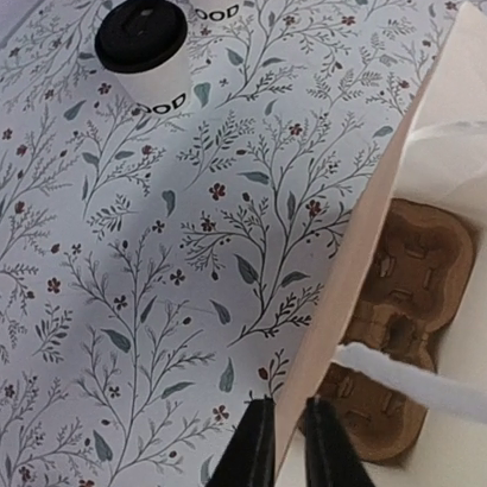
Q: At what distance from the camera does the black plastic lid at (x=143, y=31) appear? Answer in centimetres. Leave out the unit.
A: 31.7
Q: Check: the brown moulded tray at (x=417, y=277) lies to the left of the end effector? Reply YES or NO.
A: NO
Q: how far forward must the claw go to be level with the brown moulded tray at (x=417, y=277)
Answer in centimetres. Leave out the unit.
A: 22.3
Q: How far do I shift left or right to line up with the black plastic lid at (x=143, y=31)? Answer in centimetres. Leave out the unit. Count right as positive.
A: -12.9
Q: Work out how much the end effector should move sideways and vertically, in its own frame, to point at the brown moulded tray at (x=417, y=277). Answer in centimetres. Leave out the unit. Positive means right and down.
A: (11.3, 11.5)
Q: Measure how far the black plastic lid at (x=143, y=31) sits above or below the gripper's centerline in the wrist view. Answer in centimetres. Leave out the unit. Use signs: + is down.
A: -9.2
